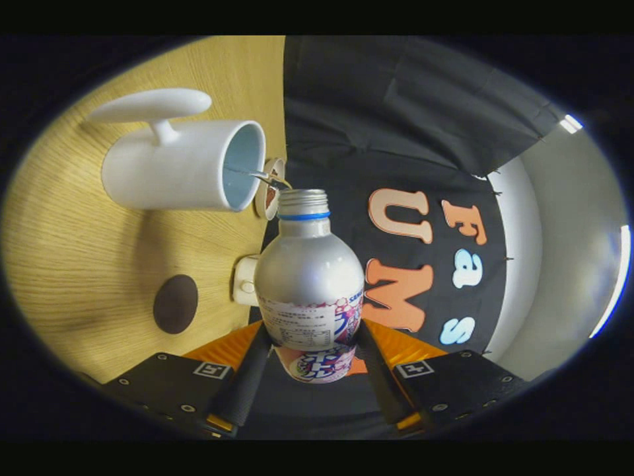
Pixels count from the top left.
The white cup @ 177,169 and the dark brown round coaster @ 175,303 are 24.3 cm apart.
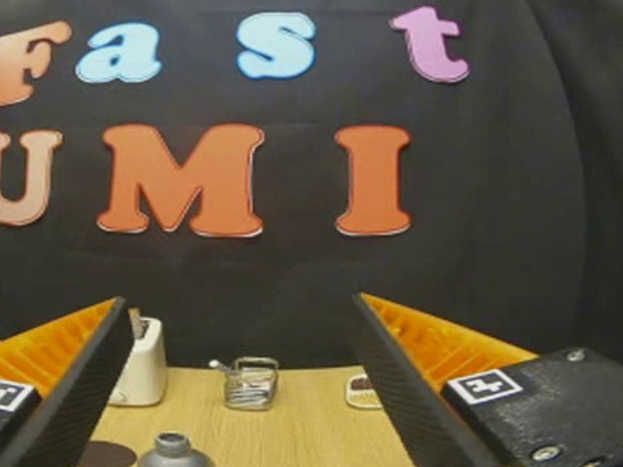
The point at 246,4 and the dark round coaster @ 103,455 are 121.1 cm apart.
